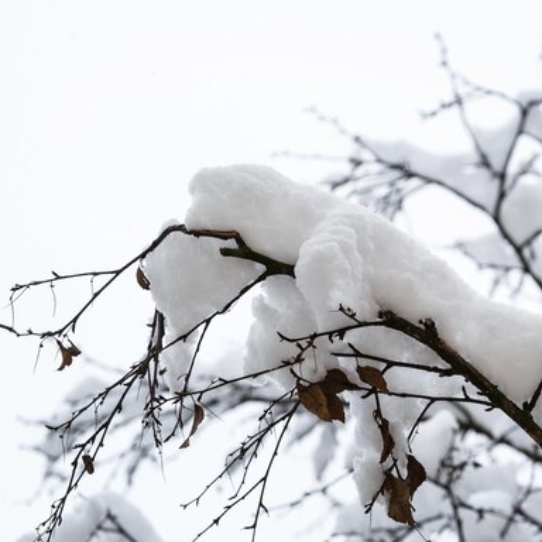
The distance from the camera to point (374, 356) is 794 millimeters.
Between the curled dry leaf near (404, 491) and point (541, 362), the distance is 150 millimeters.
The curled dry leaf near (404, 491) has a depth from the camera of 758 millimeters.
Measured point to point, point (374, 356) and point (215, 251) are 155 millimeters apart.
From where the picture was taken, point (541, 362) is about 805 millimeters away.
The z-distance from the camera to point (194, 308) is 822 millimeters.
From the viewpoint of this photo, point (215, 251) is 818 millimeters away.
